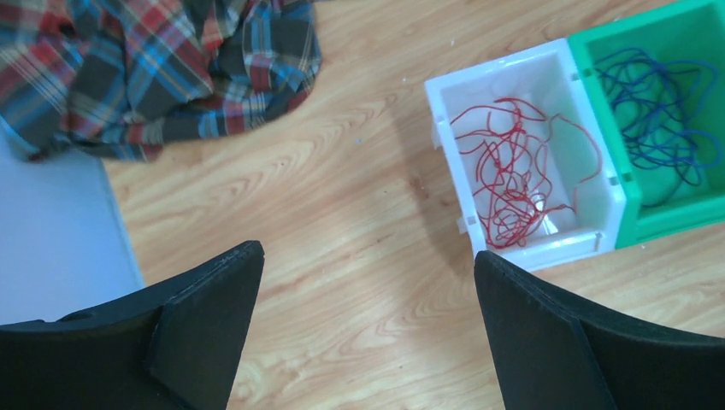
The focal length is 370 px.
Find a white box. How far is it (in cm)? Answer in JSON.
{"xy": [532, 76], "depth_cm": 31.8}
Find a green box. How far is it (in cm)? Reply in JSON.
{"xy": [678, 32], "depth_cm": 31.4}
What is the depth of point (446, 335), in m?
0.361
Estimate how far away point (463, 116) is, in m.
0.347
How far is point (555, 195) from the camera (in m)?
0.353
